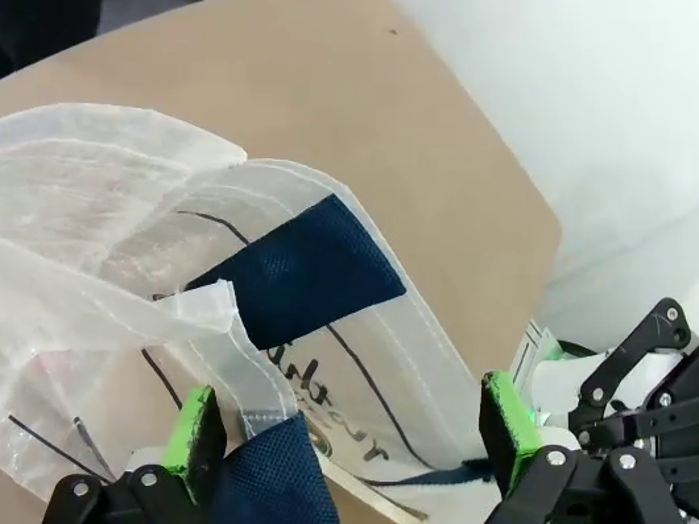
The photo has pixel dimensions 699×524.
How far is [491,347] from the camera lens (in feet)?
1.89

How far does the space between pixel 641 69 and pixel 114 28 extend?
1.72 m

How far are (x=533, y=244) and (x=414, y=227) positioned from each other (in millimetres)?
270

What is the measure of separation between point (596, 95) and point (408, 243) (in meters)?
0.93

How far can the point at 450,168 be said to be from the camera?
0.66 metres

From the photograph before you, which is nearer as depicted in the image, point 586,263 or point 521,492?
point 521,492

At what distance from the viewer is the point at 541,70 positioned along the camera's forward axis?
1.17 meters

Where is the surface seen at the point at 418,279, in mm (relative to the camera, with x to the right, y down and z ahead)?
(79, 19, 540)

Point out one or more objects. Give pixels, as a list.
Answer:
- navy handle [310,268]

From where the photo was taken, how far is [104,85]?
1.297 feet

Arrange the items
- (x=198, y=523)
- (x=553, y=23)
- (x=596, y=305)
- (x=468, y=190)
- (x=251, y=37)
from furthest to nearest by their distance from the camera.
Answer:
(x=596, y=305) > (x=553, y=23) > (x=468, y=190) > (x=251, y=37) > (x=198, y=523)

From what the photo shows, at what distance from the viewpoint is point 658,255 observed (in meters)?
1.28

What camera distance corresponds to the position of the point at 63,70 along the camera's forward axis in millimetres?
372

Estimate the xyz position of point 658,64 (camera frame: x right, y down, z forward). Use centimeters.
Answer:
(77.9, -51.7, 96.4)

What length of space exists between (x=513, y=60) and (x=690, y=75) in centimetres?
49.4

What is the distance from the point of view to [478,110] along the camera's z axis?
77.3cm

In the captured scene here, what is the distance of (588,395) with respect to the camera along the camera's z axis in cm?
16.5

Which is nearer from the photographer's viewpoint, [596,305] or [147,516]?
[147,516]
